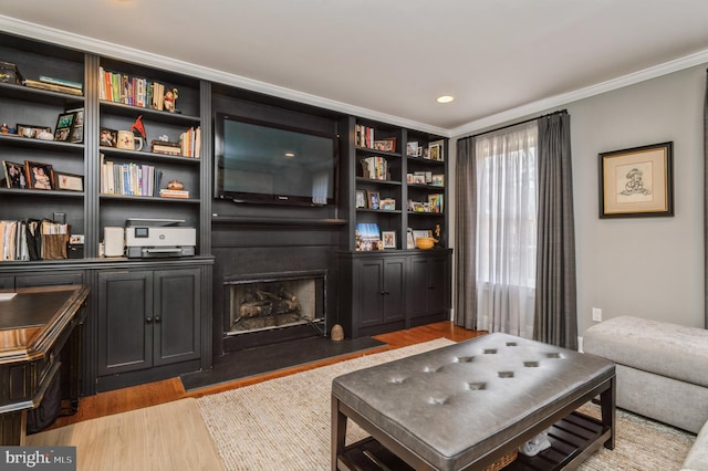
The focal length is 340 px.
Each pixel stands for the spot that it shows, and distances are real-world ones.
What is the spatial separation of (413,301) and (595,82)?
9.25 ft

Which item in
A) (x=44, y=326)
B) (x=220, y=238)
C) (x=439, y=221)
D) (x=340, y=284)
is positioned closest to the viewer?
(x=44, y=326)

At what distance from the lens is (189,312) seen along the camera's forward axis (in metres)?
2.71

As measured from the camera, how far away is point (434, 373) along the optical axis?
1608mm

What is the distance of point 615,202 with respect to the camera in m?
3.01

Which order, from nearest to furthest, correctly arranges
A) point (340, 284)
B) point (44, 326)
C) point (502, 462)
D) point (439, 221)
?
point (44, 326)
point (502, 462)
point (340, 284)
point (439, 221)

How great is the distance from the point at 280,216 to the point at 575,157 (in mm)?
2937

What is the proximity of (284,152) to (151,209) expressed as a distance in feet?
4.19

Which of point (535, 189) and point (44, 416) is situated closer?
point (44, 416)

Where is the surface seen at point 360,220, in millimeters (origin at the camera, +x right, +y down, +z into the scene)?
(73, -180, 4133)

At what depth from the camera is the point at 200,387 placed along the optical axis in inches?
97.9

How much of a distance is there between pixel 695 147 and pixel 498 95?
157cm

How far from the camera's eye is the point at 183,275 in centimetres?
268

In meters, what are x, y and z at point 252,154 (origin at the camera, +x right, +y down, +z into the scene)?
(-0.93, -0.75, 3.15)

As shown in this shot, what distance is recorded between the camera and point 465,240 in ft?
13.9

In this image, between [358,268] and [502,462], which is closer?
[502,462]

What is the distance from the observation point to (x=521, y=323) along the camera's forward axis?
146 inches

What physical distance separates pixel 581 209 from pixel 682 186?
0.72 m

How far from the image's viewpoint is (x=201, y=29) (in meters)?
2.29

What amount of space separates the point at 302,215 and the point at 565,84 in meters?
2.78

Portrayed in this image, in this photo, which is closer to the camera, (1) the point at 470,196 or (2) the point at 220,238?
(2) the point at 220,238

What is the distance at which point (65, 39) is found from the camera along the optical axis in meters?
2.34

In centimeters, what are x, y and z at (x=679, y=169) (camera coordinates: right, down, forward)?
(253, -51, 266)
